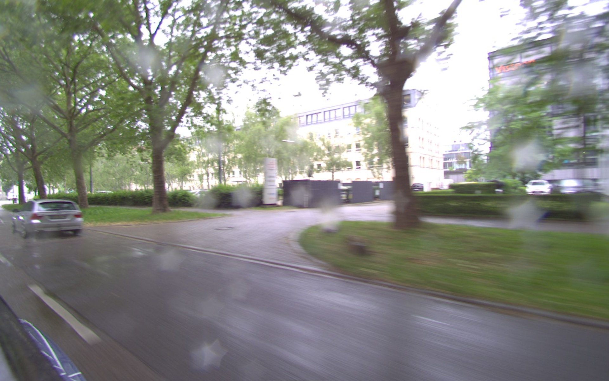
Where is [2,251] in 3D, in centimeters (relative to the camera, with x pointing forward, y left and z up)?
(825, 775, -158)

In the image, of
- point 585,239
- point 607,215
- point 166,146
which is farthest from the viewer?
point 166,146

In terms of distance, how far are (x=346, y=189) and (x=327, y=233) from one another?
19.8 meters

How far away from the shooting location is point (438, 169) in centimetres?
7098

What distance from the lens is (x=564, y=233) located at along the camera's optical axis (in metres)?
7.35

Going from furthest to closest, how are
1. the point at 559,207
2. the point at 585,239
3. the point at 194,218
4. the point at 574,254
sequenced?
the point at 194,218 > the point at 559,207 > the point at 585,239 > the point at 574,254

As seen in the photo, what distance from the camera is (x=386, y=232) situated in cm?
842

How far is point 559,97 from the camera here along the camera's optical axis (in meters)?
13.9

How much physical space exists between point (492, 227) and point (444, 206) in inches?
187

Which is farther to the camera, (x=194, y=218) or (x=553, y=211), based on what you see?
(x=194, y=218)

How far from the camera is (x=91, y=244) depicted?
30.5ft

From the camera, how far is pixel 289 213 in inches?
631

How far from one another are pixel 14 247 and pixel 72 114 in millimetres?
22329

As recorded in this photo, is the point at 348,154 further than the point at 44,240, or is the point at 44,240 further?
the point at 348,154

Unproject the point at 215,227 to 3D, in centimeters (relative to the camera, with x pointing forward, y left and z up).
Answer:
(1245, 330, -145)

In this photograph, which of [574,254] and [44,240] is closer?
[574,254]

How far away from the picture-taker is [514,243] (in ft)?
21.8

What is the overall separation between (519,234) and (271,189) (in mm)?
15352

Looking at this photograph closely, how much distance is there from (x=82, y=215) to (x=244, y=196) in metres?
11.2

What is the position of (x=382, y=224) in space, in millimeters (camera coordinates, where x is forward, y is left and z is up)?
(9365, -2451, -1011)

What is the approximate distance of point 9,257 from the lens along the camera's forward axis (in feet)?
24.5

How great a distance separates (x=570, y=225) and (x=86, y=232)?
15.1m

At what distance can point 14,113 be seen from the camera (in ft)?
123
